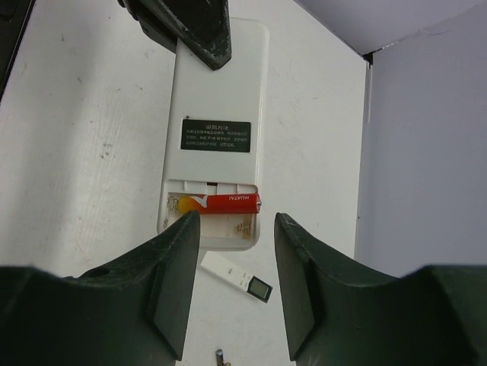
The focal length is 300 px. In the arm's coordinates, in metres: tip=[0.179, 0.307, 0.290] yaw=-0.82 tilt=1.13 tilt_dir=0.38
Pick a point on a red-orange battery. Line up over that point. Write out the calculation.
Red-orange battery: at (218, 203)
Going straight down, the gripper lands at: (226, 219)
Offset right in the picture ≈ -0.006 m
Offset up in the picture ≈ 0.008 m
Picture right, in the arm's axes = (cos(yaw), sin(yaw)) = (cos(-0.82), sin(-0.82)) = (0.682, -0.731)
Picture up, in the arm's axes = (-sin(yaw), cos(yaw)) = (0.731, 0.682)
Move = offset right * picture right + offset up * picture up = -0.006 * (0.682, -0.731) + 0.008 * (0.731, 0.682) = (0.002, 0.010) m
Target = tip + move = (0.179, 0.307) + (0.002, 0.010) = (0.181, 0.317) m
Distance to move = sqrt(0.002^2 + 0.010^2) = 0.010 m
Lined up before the move (within 0.02 m)? 0.010 < 0.02, so yes
